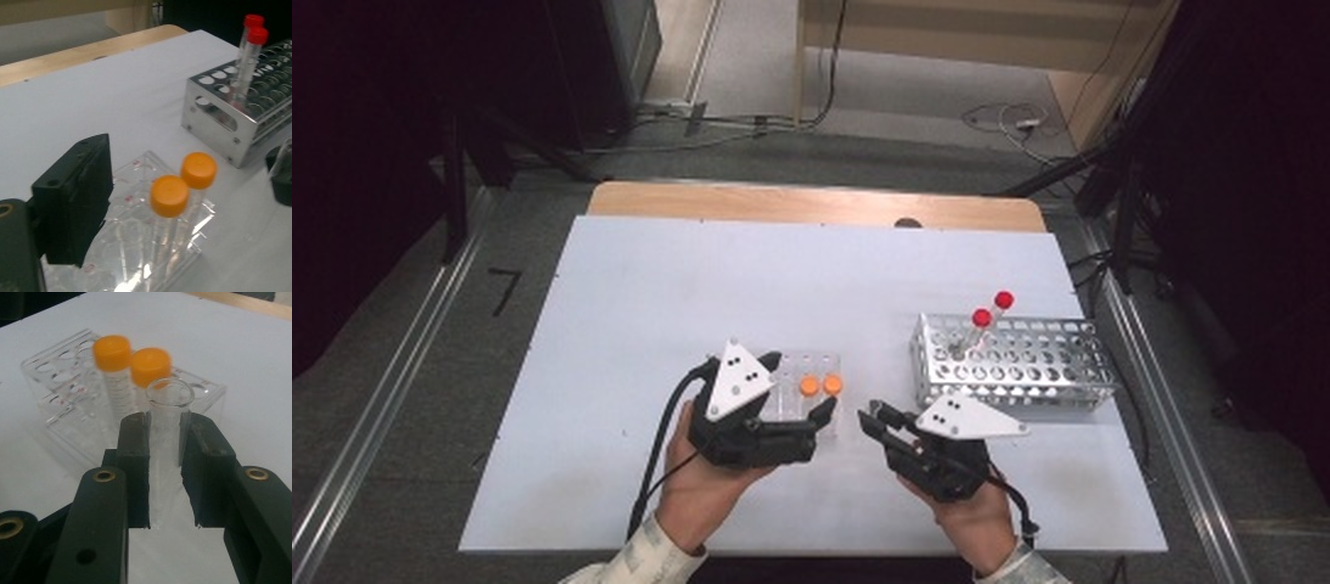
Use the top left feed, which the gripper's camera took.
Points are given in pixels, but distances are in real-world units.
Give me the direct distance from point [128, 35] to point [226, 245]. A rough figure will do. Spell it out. Five hundred twenty-four millimetres.
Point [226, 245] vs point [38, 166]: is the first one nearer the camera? Yes.
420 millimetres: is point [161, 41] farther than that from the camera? Yes.
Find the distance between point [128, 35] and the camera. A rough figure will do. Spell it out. Six hundred seventeen millimetres.
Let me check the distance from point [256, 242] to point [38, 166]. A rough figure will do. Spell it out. Two hundred forty-four millimetres.
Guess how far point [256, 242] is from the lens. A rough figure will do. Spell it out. Two hundred forty-two millimetres.
